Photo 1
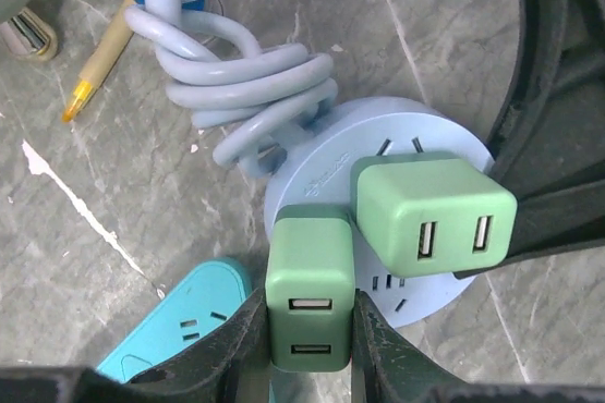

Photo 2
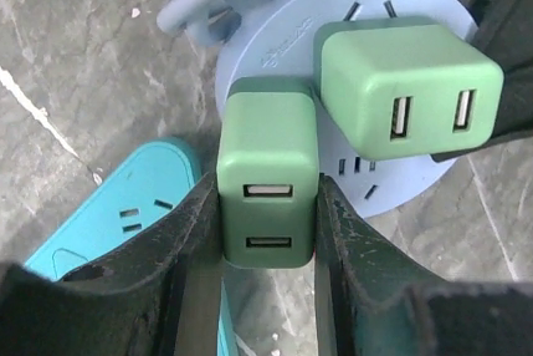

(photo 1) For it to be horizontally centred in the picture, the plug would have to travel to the left.
